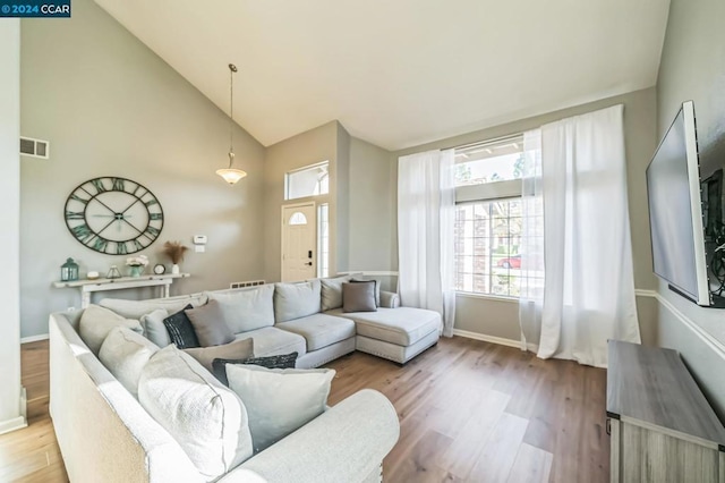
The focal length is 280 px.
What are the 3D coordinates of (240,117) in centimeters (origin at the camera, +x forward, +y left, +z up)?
(504, 218, 222)

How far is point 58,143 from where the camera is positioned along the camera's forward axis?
3654 millimetres

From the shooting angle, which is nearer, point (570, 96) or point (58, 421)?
point (58, 421)

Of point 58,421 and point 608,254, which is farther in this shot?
point 608,254

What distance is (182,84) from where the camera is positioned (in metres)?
4.64

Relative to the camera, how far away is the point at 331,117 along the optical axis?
417 cm

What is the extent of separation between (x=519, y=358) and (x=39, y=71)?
6763mm

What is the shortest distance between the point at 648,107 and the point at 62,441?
208 inches

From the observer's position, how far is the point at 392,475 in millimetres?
1570

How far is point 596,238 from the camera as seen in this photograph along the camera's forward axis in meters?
2.99

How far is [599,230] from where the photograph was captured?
2.98 metres

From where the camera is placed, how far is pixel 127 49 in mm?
4109

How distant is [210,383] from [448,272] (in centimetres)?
362

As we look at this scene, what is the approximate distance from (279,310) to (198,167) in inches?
131

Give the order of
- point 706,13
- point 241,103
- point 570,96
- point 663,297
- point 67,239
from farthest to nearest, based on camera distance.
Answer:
point 241,103
point 67,239
point 570,96
point 663,297
point 706,13

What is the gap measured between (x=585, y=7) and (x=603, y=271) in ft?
7.93

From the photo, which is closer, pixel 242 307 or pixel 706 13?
pixel 706 13

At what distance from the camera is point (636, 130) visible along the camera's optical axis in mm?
2861

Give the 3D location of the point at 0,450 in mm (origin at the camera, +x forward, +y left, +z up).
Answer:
(1702, 2189, -1264)

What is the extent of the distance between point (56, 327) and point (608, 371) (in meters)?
3.28

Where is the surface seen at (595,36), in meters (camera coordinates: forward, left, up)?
(2.44, -2.02, 1.77)

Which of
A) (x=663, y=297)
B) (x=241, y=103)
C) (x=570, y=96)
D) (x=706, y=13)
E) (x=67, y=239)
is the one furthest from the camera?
(x=241, y=103)

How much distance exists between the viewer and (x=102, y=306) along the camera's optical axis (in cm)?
190
